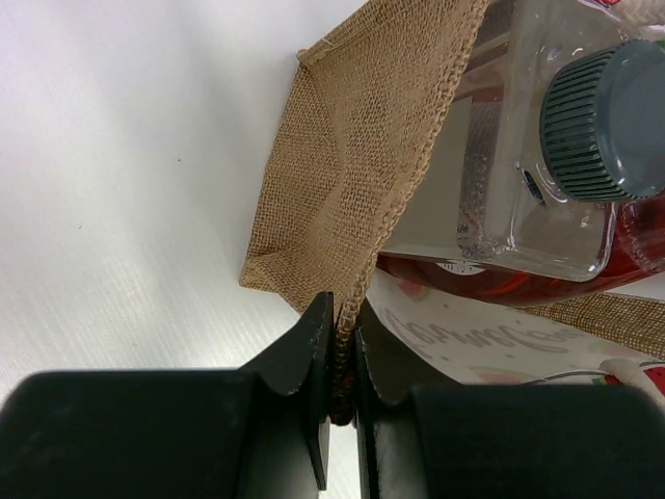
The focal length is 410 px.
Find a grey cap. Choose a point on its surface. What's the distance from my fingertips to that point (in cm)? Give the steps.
Where the fingertips would meet: pixel (340, 302), depth ≈ 14.9 cm
Grey cap: pixel (604, 103), depth ≈ 8.3 cm
Forward = object depth - fingertip depth = 8.3 - 14.9 = -6.6 cm
Right of the fingertips ≈ 5.4 cm
Down from the fingertips ≈ -5.0 cm
Total distance = sqrt(forward^2 + right^2 + down^2) = sqrt((-6.6)^2 + 5.4^2 + (-5.0)^2) = 9.9 cm
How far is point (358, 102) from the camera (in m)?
0.17
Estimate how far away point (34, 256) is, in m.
0.19
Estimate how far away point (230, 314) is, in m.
0.23
